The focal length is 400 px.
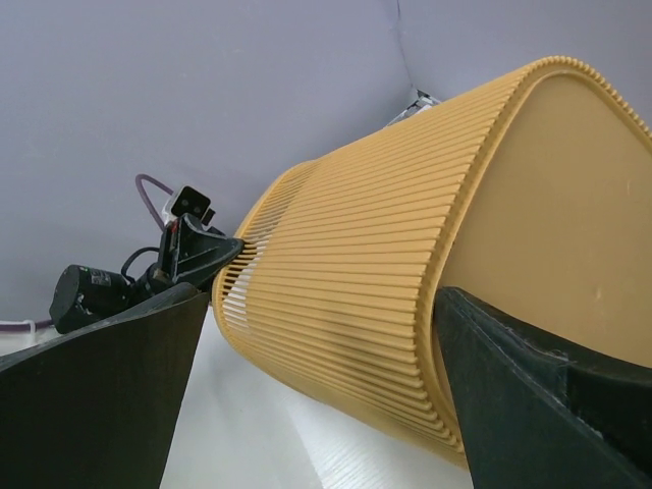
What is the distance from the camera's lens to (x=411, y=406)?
149 millimetres

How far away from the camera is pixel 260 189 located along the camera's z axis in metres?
0.747

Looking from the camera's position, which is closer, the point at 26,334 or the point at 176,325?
the point at 176,325

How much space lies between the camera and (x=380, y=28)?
669 millimetres

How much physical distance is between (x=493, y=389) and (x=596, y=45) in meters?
0.395

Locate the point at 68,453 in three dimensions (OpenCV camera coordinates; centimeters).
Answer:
(-4.6, 3.8, 7.1)

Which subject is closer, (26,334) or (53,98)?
(26,334)

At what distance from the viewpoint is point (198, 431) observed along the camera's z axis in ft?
1.880

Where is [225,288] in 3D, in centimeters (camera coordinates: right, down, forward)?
(-8.9, 4.3, 36.4)

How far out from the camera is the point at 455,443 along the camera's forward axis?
0.476 ft

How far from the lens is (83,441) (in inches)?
2.95

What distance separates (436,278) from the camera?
0.472 ft

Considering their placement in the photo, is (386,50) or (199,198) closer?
(199,198)

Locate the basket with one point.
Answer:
(377,285)

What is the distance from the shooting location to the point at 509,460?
0.089 metres

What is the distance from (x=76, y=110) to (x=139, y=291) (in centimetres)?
28.5

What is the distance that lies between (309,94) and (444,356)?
61.9 centimetres

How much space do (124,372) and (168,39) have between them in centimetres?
55.3
